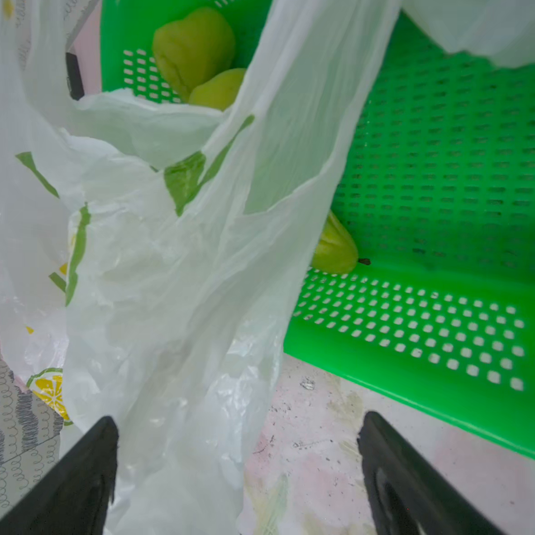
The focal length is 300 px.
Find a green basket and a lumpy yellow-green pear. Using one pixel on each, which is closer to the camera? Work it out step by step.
Green basket: at (503, 200), depth: about 17.6 cm
Lumpy yellow-green pear: at (193, 43), depth: about 24.3 cm
Comparison: 17.6 < 24.3
Closer to the camera: green basket
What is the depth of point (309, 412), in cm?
29.0
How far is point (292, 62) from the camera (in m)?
0.100
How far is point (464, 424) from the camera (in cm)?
12.2
